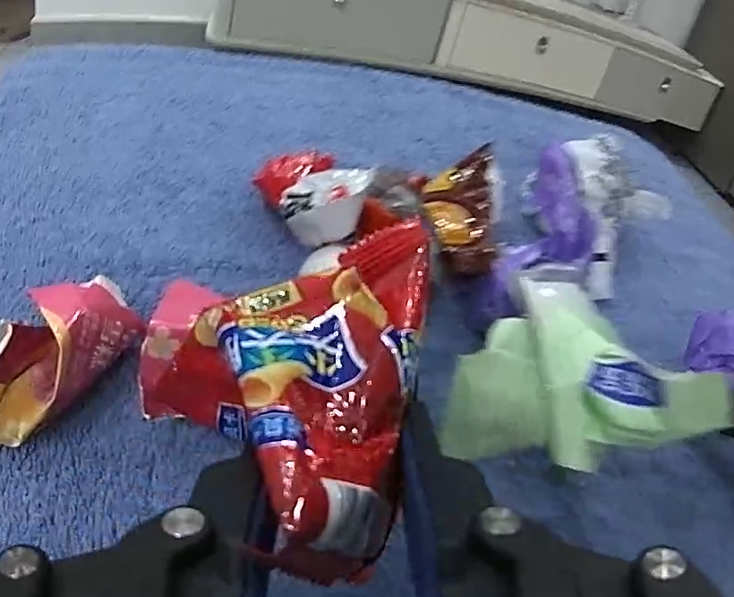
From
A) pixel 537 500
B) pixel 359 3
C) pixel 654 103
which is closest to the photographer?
pixel 537 500

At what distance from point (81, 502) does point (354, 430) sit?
0.345ft

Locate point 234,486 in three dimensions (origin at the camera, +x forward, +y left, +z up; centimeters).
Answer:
(9.2, 2.3, -3.4)

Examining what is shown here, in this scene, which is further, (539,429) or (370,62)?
(370,62)

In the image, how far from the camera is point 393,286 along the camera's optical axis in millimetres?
122

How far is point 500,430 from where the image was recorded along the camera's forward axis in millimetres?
182

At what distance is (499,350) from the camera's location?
7.16 inches

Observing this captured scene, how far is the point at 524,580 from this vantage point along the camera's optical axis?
6.9 cm

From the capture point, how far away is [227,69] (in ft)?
1.259

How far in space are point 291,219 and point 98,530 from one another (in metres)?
0.139

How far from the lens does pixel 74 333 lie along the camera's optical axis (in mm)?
158

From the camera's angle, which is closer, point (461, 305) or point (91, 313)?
point (91, 313)

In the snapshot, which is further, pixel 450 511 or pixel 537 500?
pixel 537 500

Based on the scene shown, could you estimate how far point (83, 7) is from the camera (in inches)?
53.73

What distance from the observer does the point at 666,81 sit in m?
1.648

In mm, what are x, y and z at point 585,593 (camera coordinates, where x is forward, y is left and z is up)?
(70, -33, -45)

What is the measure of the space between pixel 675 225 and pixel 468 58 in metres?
1.296

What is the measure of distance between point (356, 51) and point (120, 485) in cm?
146.0

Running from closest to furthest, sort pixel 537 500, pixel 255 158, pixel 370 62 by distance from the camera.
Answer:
pixel 537 500 < pixel 255 158 < pixel 370 62

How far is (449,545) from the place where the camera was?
80mm

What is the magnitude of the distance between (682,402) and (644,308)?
0.536 ft

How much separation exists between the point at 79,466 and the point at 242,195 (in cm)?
16.5

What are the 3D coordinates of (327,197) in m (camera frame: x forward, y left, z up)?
(0.216, 0.016, 0.040)
